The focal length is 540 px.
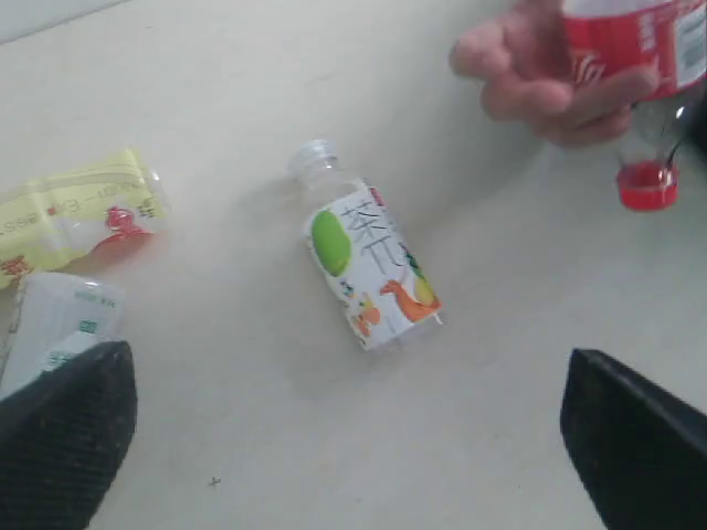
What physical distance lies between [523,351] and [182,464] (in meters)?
0.29

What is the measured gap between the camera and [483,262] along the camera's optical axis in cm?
49.3

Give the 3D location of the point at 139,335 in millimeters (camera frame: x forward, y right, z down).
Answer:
(403, -156, 70)

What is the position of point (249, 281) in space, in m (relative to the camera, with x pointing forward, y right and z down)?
(0.435, -0.082, 0.033)

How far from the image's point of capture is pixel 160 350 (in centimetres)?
40.4

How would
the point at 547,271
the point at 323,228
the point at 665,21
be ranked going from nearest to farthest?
the point at 665,21, the point at 323,228, the point at 547,271

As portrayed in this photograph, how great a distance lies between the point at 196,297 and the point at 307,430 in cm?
13.2

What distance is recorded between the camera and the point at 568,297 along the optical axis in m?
0.51

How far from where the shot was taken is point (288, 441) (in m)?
0.41

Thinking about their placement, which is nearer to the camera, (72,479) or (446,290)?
(72,479)

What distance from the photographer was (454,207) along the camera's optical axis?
1.651ft

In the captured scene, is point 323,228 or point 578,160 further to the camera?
point 578,160

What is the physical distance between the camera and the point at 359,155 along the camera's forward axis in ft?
1.62

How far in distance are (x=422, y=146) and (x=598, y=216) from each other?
19.0 cm

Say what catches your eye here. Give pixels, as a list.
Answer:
- red cap (647, 189)

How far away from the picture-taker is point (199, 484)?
384 mm

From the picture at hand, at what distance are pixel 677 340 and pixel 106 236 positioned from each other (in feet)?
1.67

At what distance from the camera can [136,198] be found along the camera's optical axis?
0.37 metres
